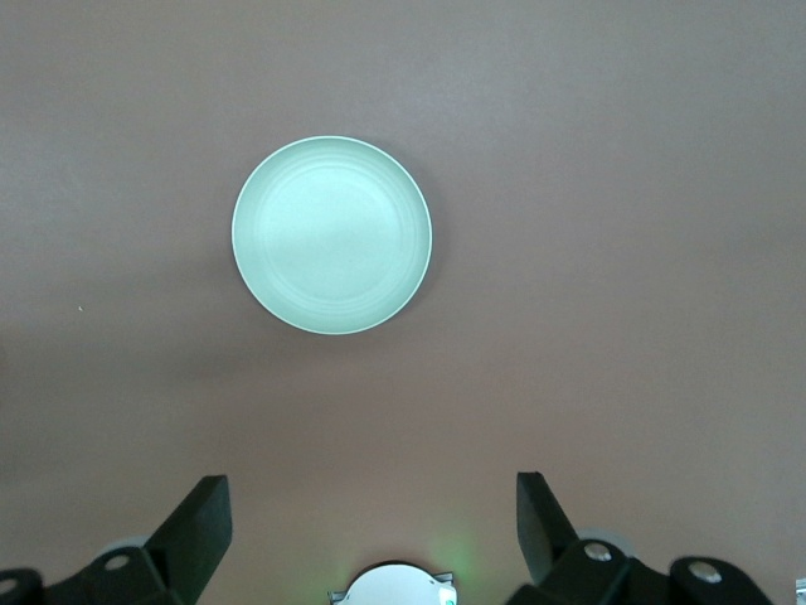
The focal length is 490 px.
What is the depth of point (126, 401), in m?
0.61
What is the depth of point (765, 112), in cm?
55.8
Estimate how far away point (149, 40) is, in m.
0.50
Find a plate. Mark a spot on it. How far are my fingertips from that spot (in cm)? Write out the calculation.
Where the fingertips would meet: pixel (374, 482), depth ≈ 16.4 cm
Plate: pixel (331, 221), depth ≈ 55.9 cm
Forward = object depth - fingertip depth = 55.9 - 16.4 = 39.5 cm
Right of the fingertips ≈ -7.4 cm
Down from the fingertips ≈ -15.5 cm
Distance = √(forward² + right² + down²) = √(39.5² + (-7.4)² + (-15.5)²) = 43.1 cm
